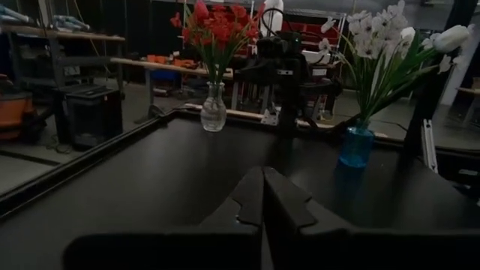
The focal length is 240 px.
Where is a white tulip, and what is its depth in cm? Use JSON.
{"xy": [454, 37], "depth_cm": 39.0}
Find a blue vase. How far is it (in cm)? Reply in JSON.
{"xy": [358, 138], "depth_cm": 55.7}
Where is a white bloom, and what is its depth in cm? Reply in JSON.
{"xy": [445, 64], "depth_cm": 48.6}
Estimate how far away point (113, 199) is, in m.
0.374
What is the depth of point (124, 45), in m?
3.923
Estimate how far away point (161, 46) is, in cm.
395.4
